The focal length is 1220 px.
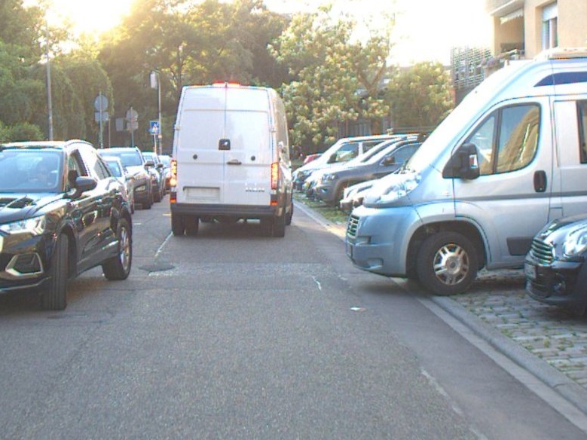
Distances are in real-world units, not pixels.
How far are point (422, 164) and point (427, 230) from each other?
70 cm

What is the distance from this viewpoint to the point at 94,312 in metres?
11.3

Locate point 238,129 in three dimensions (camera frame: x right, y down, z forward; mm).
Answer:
(-956, -1488, 20977)

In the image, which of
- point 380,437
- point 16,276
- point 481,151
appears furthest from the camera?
point 481,151

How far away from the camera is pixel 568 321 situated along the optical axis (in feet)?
34.7

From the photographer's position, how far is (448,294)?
1271 centimetres

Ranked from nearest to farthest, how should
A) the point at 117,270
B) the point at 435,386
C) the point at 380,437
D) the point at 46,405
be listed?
the point at 380,437 < the point at 46,405 < the point at 435,386 < the point at 117,270

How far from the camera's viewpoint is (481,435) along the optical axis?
6.57m

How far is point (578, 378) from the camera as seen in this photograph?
8.12 m

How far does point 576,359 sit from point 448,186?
442cm

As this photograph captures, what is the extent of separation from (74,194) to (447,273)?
13.3 ft

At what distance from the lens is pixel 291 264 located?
52.9 feet

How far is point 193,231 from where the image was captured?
22002mm

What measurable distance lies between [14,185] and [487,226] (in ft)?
16.4

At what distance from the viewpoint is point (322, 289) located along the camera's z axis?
43.3 feet

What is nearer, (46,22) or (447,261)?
(447,261)

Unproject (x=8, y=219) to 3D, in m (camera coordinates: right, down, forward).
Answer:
(-2.61, 0.00, 11.06)

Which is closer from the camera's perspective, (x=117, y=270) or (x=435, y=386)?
(x=435, y=386)

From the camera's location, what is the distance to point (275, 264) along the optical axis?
1607 cm

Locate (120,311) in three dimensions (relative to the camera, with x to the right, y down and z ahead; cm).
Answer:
(-157, 80, 1110)

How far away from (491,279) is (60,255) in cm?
514

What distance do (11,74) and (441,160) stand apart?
122 ft

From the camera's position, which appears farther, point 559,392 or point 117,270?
point 117,270
